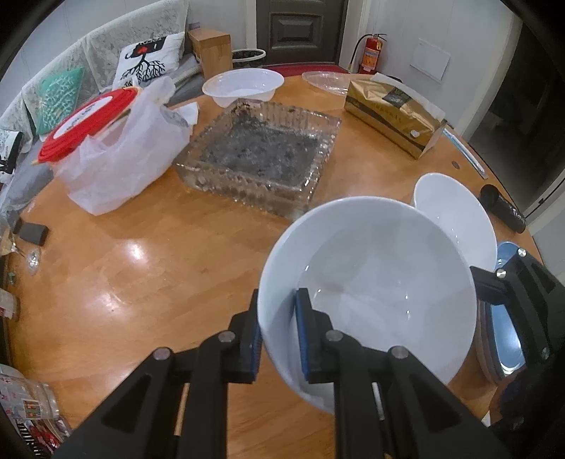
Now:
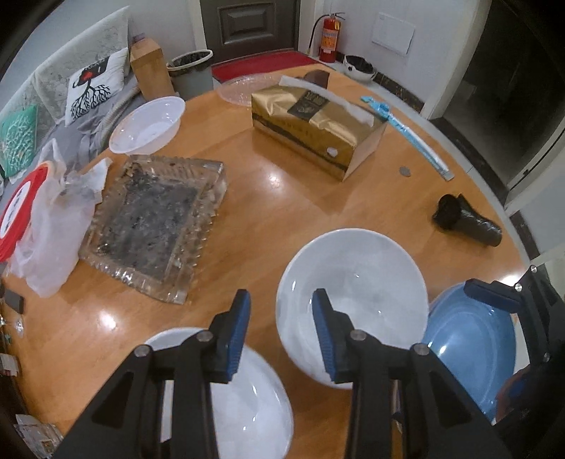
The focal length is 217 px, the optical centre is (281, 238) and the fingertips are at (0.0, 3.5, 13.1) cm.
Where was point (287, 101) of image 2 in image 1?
[381, 91]
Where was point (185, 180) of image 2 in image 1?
[297, 129]
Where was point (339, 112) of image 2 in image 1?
[419, 108]
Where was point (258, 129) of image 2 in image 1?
[348, 110]
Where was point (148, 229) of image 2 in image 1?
[257, 160]
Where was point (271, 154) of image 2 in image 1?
[361, 130]
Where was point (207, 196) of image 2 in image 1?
[330, 140]
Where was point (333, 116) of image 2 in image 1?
[415, 109]
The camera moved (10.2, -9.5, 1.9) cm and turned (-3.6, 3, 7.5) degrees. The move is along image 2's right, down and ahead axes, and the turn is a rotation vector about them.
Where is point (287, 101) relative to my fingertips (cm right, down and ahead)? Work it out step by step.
Match in image 1: (381, 91)
Lens distortion: too large to triangulate
Depth by eye ≈ 22.6 cm
Right of the camera ≈ 0.7 cm
Down from the camera ≈ -16.7 cm
Offset = (right, down, depth) - fingertips = (0.7, -16.7, 22.6) - (0.0, 3.5, 13.1) = (0.7, -20.2, 9.5) cm
Between the fingers? no
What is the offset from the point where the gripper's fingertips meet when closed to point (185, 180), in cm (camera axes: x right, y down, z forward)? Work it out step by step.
Match in image 1: (297, 129)
Lens distortion: too large to triangulate
Depth by eye ≈ 23.5 cm
Right of the camera ≈ -11.5 cm
Down from the camera ≈ -6.9 cm
Offset = (right, down, depth) - fingertips = (-11.5, -6.9, 23.5) - (0.0, 3.5, 13.1) = (-11.5, -10.4, 10.4) cm
Between the fingers? no
